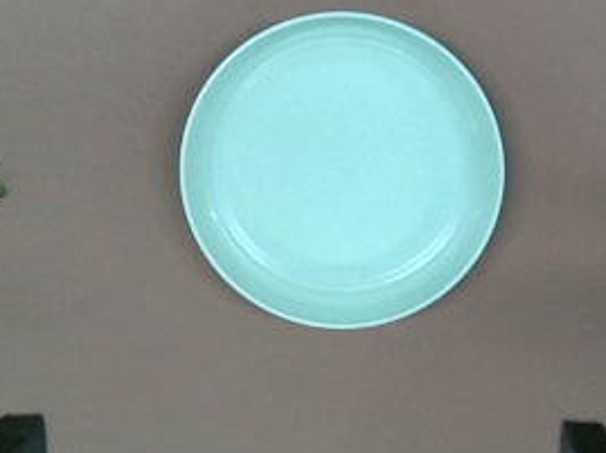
The span of the green plate from edge to edge is 8 inches.
